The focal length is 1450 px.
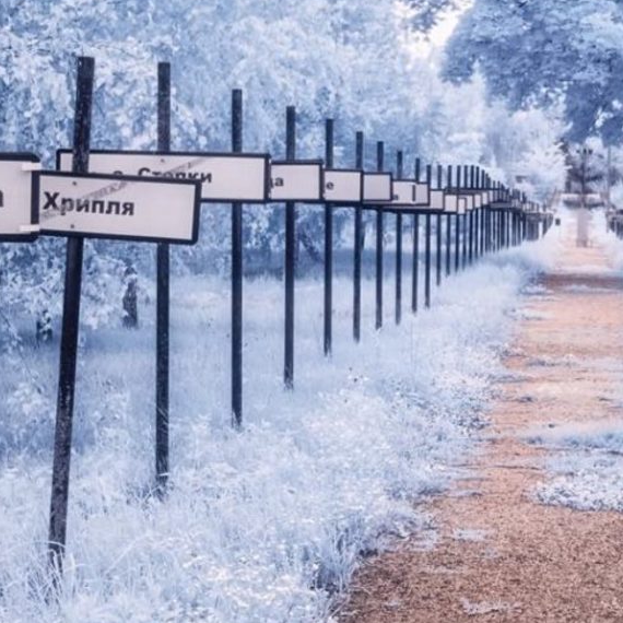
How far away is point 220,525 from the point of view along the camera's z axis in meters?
7.26

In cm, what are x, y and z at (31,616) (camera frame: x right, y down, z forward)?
(-110, 120, 577)

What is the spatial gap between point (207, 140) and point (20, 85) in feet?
24.7

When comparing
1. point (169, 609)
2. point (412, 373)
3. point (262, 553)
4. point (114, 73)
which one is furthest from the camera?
point (412, 373)

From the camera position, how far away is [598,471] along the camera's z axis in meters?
10.3

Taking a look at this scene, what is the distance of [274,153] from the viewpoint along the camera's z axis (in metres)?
24.9

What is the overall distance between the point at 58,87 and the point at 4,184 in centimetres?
564

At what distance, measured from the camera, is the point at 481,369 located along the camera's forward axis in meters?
16.2

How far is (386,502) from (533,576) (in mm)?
1451

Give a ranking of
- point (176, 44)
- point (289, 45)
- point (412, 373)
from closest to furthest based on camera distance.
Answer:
point (412, 373) < point (176, 44) < point (289, 45)

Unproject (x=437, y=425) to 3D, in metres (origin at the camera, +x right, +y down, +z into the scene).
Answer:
(1.04, 0.94, 11.96)

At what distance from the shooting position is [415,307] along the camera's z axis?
23518mm

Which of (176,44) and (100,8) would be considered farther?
(176,44)

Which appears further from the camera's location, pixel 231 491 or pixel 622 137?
pixel 622 137

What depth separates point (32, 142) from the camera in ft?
37.2

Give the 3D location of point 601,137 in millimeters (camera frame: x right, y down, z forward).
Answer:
(7029, -4222, 34846)

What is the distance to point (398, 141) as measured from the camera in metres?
38.7

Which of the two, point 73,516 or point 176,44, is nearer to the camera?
point 73,516

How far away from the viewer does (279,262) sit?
42.9 meters

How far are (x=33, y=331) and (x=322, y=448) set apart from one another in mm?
11826

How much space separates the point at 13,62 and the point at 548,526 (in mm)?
4864

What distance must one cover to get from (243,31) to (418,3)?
12.4 metres

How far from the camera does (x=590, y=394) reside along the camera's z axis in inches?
593
